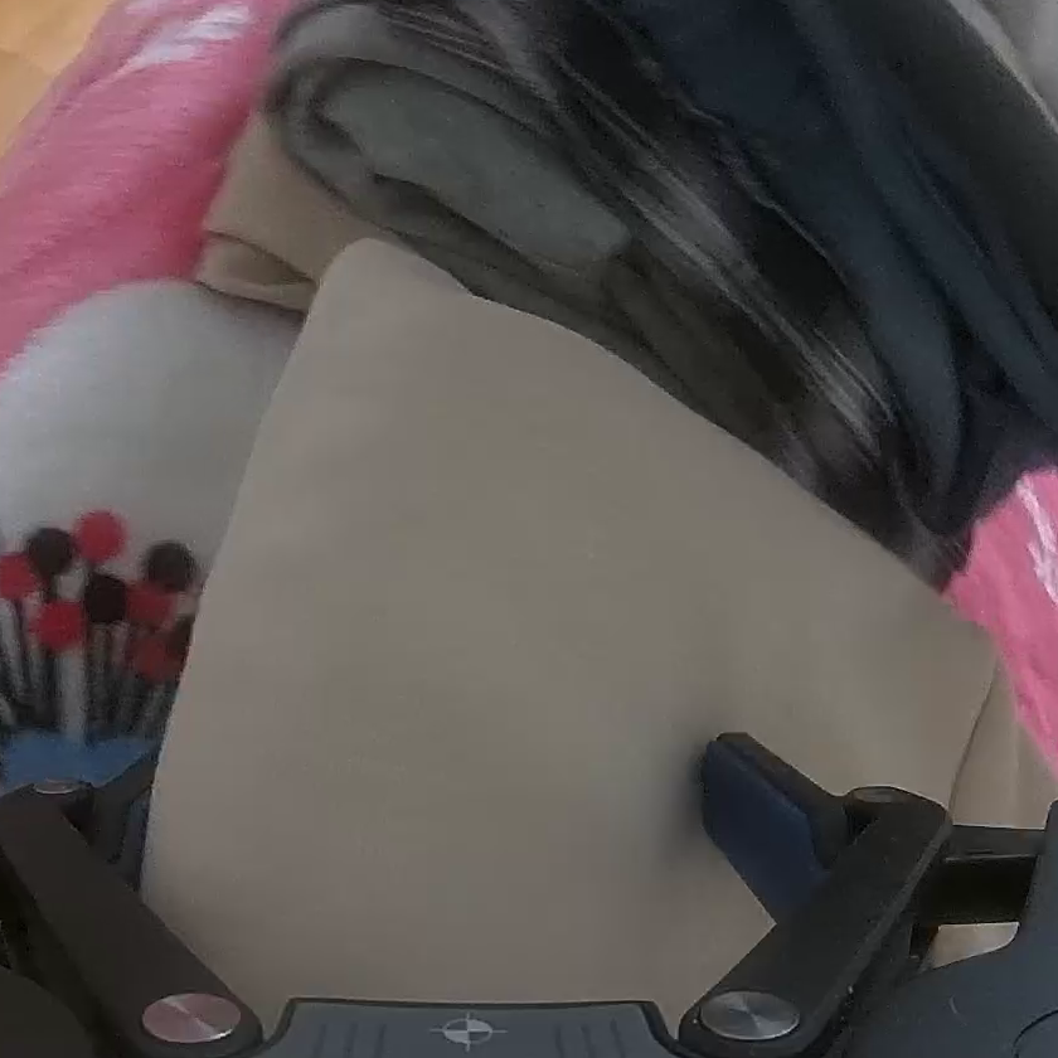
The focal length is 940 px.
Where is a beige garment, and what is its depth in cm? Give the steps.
Position in the image: (275, 226)
Edges: (213, 287), (311, 177)
Size in the image = √((311 − 213)² + (287 − 177)²) = 147 px
Real size ≈ 3.5 cm
Distance = focal length × real size ÷ size in the image = 940 × 3.5 ÷ 147 = 22.4 cm
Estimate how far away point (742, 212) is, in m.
0.19
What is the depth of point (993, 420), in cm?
21.5
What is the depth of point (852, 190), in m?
0.18
